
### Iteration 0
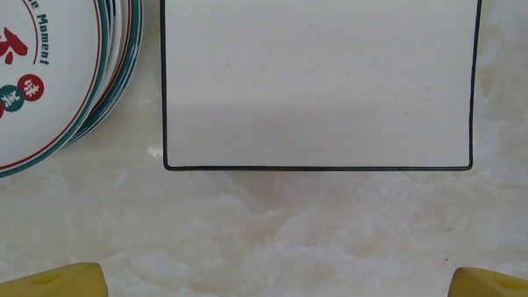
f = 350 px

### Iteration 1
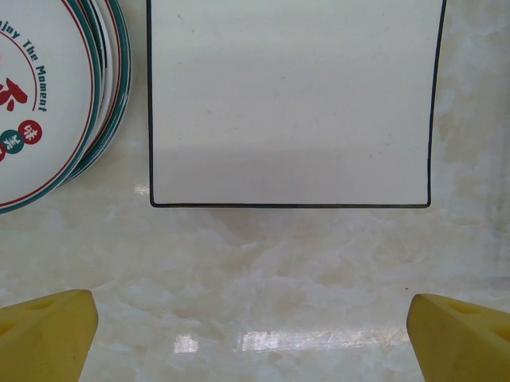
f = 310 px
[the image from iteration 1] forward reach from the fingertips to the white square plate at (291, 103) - 18.7cm

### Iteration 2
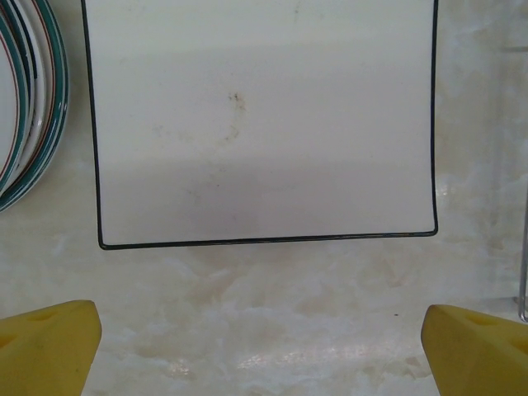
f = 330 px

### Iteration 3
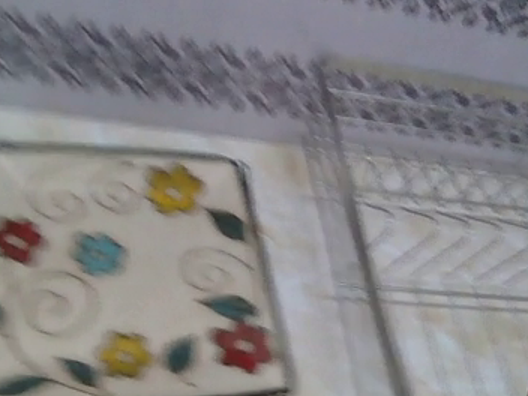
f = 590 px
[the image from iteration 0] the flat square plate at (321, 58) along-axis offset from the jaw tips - 18.7cm
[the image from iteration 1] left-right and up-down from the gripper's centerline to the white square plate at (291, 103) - 3.1cm to the right; 2.7cm up
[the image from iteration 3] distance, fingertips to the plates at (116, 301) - 32.9cm
